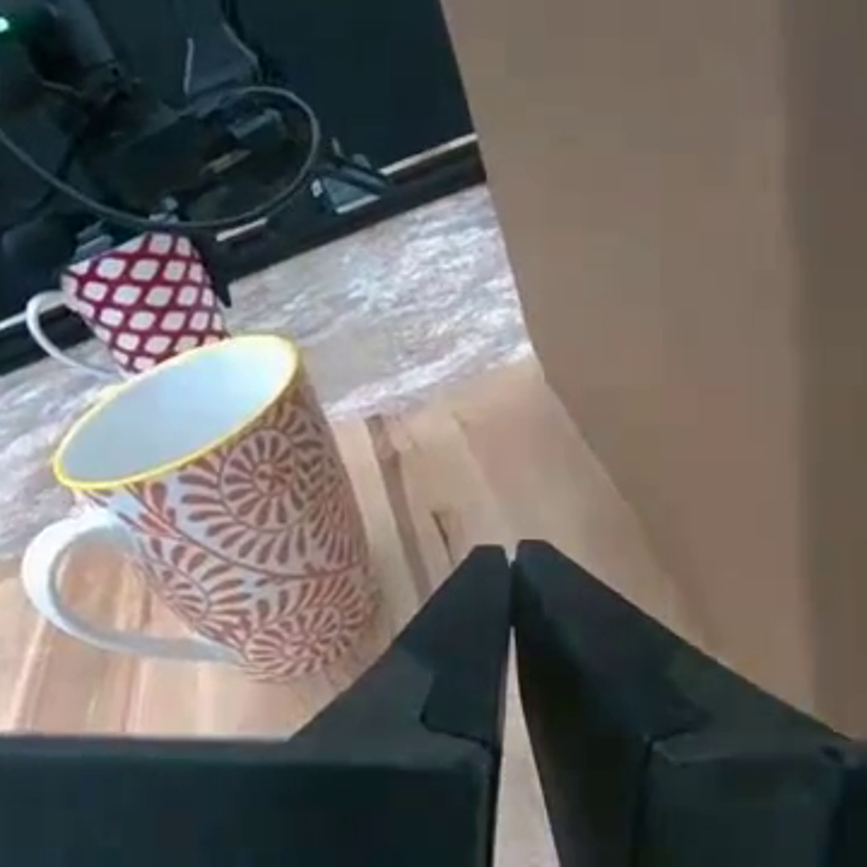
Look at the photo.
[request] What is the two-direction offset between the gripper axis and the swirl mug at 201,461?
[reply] The in-plane displacement from the gripper axis to the swirl mug at 201,461 amounts to 7.9cm left and 3.0cm down.
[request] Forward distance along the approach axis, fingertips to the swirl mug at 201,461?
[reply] Measured along the approach axis, the fingertips are short of the swirl mug at 201,461 by 11.5cm.
